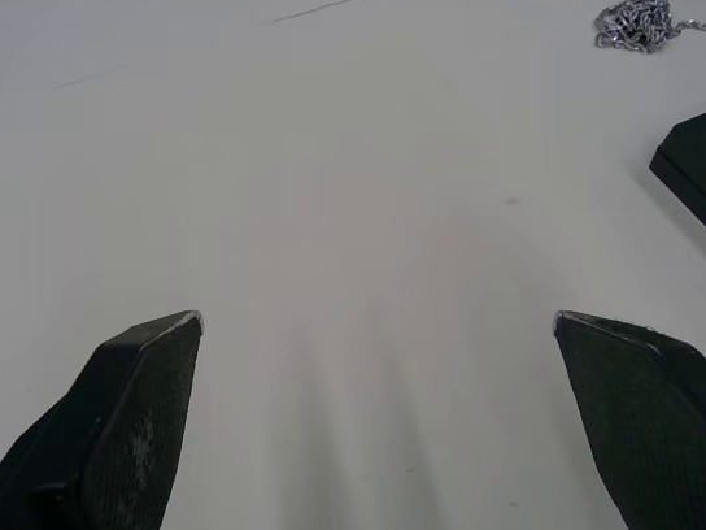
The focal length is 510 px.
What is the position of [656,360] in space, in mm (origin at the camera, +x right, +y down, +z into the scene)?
(42, 13, 72)

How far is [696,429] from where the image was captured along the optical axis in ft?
0.21

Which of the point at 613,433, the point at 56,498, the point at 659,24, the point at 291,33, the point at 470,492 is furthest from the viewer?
the point at 291,33

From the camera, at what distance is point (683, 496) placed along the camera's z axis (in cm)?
6.6

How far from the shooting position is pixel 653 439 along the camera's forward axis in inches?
2.82

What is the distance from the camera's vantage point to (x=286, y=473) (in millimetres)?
159

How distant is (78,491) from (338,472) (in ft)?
0.38

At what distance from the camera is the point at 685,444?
0.07 meters

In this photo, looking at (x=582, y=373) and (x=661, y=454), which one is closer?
(x=661, y=454)

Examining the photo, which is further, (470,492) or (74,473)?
(470,492)

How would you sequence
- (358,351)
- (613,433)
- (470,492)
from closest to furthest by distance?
(613,433), (470,492), (358,351)

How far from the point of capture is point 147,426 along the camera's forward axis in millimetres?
70

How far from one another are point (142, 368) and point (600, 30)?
25.9cm

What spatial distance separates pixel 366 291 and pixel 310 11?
0.19 metres

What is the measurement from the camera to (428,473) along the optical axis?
0.15 meters

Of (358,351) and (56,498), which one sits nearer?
(56,498)

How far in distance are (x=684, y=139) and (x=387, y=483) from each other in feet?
0.51

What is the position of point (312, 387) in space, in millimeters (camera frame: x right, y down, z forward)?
(-14, 42, 173)

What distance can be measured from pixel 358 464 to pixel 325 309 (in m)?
0.06

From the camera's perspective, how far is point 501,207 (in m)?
0.20

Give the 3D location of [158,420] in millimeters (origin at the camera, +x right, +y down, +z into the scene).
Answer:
(-29, 23, 74)

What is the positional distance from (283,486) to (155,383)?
0.10 m

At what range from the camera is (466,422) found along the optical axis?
0.517 feet
